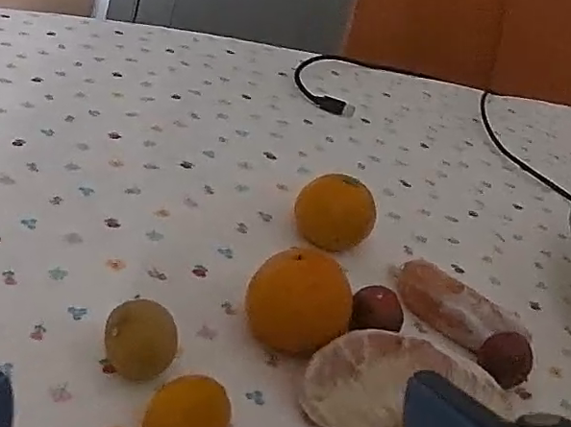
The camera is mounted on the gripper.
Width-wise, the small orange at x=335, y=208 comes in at 4 centimeters.
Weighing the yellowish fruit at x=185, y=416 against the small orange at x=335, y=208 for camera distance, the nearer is the yellowish fruit.
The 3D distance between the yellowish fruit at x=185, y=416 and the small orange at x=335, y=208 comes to 15 centimeters.
